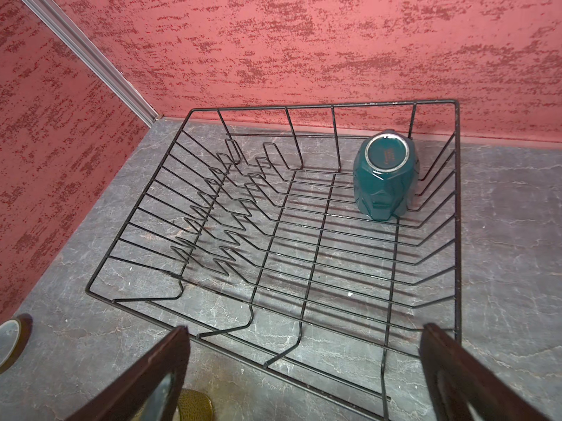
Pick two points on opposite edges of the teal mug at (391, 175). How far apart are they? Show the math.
Actual size ≈ 7.1 cm
Endpoints: (353, 175), (416, 175)
Size in pixels = 416 - 353 = 63 px
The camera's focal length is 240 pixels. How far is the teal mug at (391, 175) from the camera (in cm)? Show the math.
Distance from the camera = focal length × actual size / size in pixels = 240 × 7.1 / 63 = 27.0 cm
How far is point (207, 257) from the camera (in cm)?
43.4
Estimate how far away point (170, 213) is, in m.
0.514
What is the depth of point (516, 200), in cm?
33.8
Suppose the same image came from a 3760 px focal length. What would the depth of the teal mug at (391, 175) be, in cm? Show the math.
Distance from the camera = focal length × actual size / size in pixels = 3760 × 7.1 / 63 = 423.7 cm
